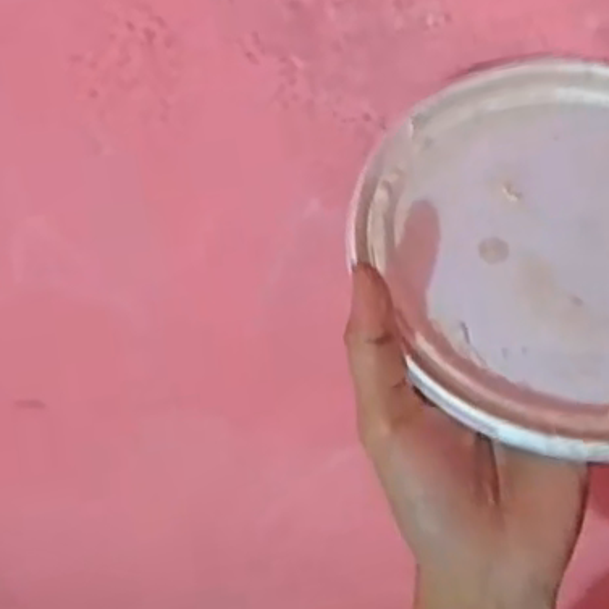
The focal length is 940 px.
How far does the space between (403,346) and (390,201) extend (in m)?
0.069

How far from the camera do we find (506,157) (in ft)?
1.272

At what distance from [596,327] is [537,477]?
0.064 metres

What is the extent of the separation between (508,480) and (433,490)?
29mm

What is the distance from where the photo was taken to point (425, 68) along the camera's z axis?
16.77 inches

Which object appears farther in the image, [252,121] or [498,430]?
[252,121]

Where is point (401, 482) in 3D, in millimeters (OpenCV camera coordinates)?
(34, 61, 324)

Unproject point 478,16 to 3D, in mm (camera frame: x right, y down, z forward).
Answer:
(75, -123, 398)

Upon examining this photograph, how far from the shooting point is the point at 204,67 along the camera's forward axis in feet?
1.476

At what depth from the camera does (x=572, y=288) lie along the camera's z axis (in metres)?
0.359

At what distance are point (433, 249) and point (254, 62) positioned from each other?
0.455 ft

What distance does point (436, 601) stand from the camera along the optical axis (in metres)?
0.335

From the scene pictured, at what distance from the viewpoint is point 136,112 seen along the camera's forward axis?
48.0 centimetres

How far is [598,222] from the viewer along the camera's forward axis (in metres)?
0.373

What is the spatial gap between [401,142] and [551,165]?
64 mm

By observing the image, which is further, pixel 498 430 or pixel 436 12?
pixel 436 12

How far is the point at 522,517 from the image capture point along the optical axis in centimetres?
32.4

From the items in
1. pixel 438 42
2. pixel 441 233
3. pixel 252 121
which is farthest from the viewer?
pixel 252 121

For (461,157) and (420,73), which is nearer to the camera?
(461,157)

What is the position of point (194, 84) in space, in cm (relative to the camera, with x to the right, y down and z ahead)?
(-5.3, -10.6, 46.1)

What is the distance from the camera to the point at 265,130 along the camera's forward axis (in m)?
0.489

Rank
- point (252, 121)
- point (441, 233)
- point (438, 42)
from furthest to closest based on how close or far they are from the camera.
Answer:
point (252, 121)
point (438, 42)
point (441, 233)

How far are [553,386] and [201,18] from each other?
22.7cm
